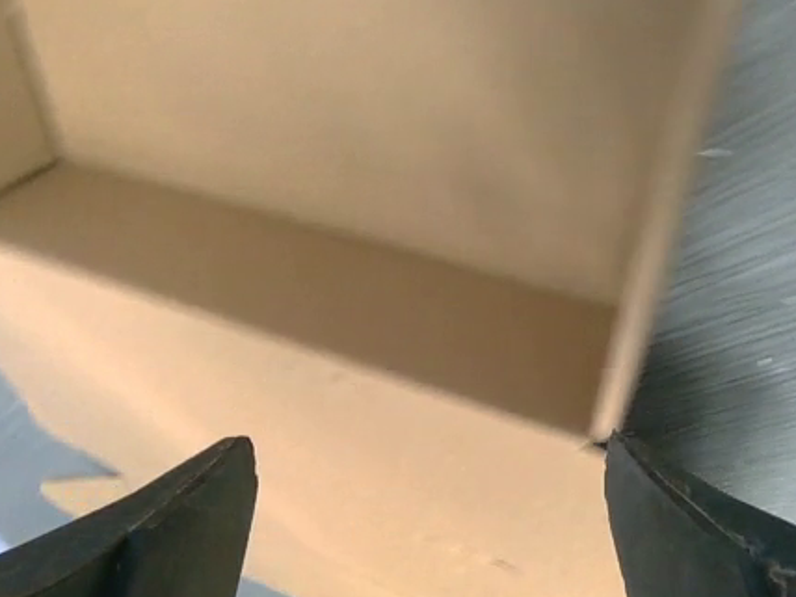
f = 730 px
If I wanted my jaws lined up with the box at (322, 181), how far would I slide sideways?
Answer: left 1.5 inches
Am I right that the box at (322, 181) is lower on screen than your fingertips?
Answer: no
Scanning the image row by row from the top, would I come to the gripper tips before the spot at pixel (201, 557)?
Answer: yes
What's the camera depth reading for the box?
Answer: 10.3 inches
